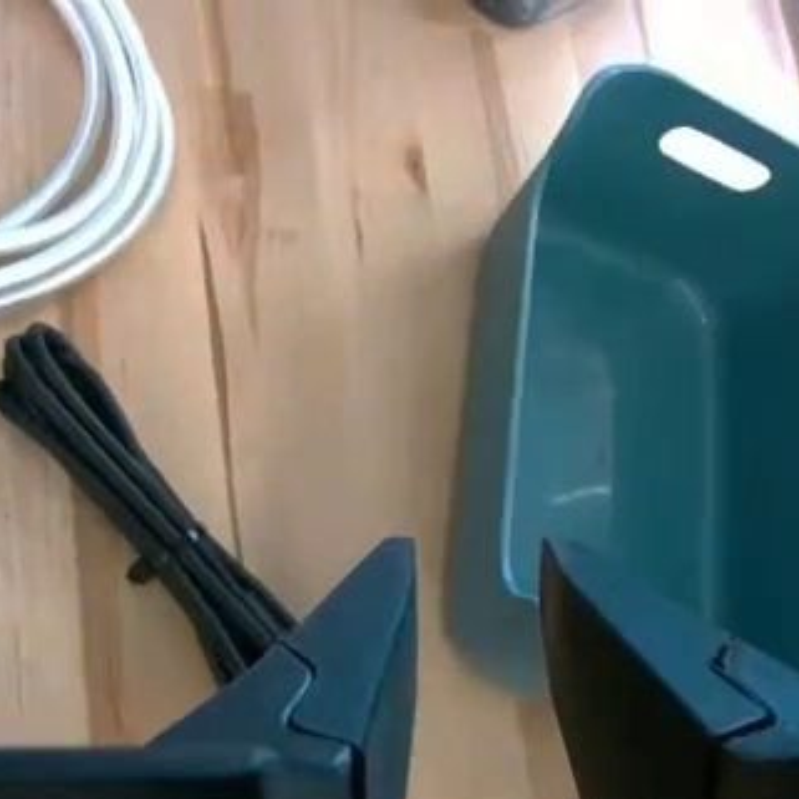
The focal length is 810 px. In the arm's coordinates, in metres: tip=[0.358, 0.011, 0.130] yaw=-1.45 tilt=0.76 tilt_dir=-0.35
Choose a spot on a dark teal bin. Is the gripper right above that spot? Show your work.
Dark teal bin: at (690, 419)
Spot straight below the gripper: (256, 644)
Gap right in the image ≈ 0.175 m
Gap up in the image ≈ 0.096 m
Image right, in the arm's axes = (cos(yaw), sin(yaw)) = (cos(-1.45), sin(-1.45)) = (0.121, -0.993)
Image up, in the arm's axes = (-sin(yaw), cos(yaw)) = (0.993, 0.121)
Move = gap right × image right + gap up × image up = 0.175 × (0.121, -0.993) + 0.096 × (0.993, 0.121) = (0.117, -0.162) m
Target = tip + move = (0.358, 0.011) + (0.117, -0.162) = (0.475, -0.151) m
Length of the move = √(0.117² + (-0.162)²) = 0.200 m
Lined up (within 0.02 m)? 0.200 ≥ 0.02, so no
